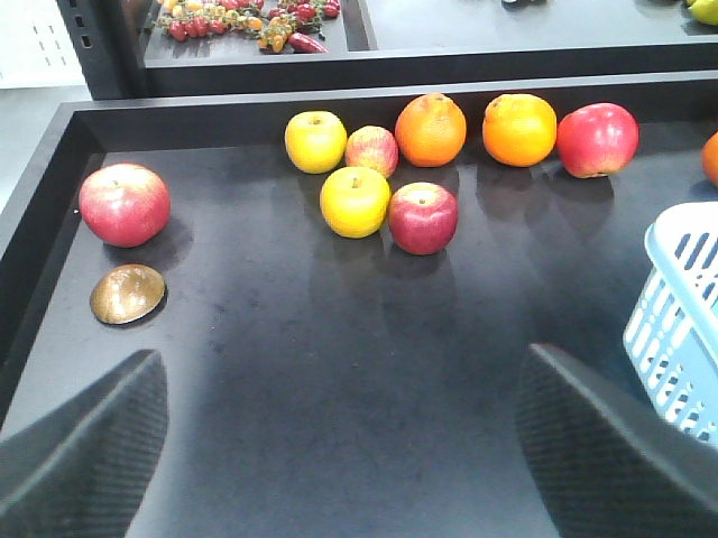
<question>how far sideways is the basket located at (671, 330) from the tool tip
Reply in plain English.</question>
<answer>It's 25.8 cm right.</answer>
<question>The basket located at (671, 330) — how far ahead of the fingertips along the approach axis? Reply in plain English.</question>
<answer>27.6 cm more.</answer>
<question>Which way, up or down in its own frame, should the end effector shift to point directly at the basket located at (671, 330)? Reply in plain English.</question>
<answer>Shift down.</answer>
